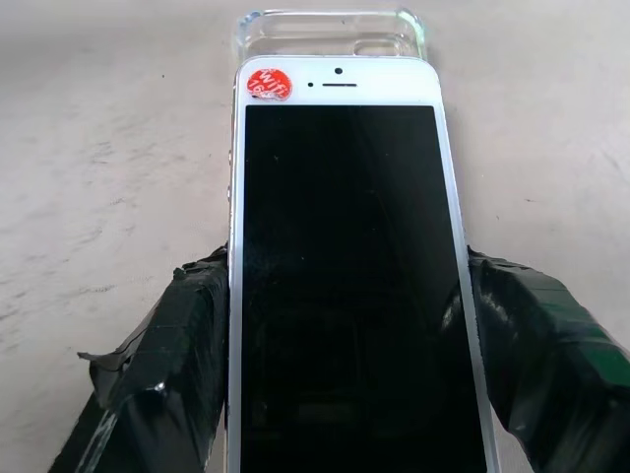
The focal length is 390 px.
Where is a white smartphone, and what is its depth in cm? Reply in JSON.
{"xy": [348, 379], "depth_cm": 8.1}
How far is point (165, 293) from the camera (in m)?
0.074
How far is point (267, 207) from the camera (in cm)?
9.4
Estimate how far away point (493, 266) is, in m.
0.082
